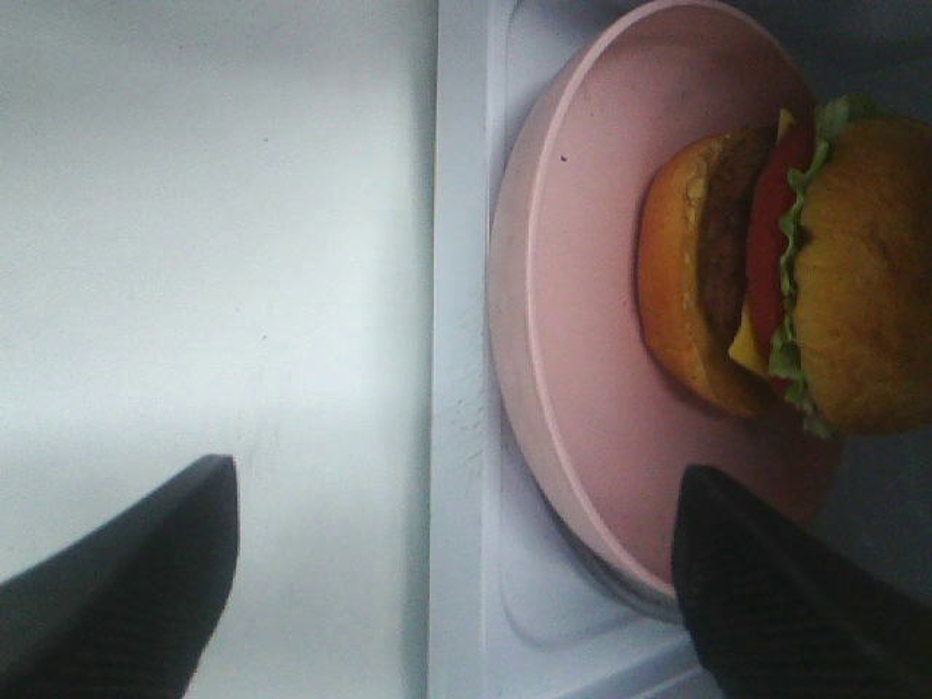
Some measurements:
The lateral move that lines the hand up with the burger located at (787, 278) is 0.10 m right.
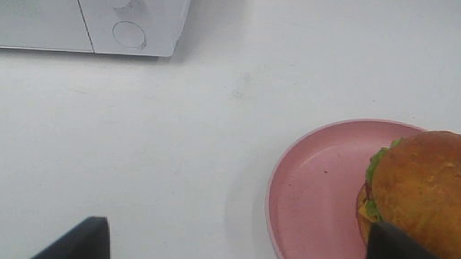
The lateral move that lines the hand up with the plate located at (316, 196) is 0.07 m right.
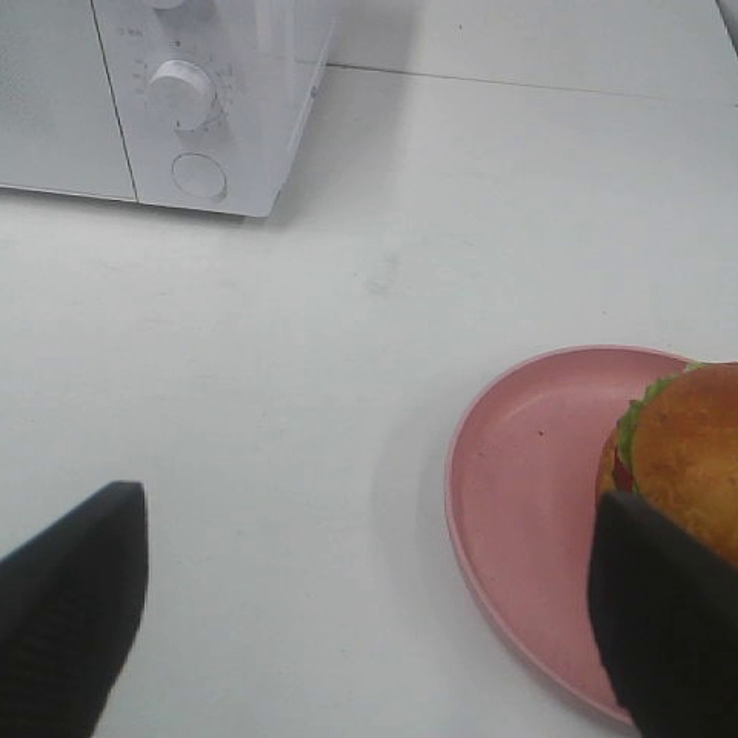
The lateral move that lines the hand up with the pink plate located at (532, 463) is 0.09 m right.
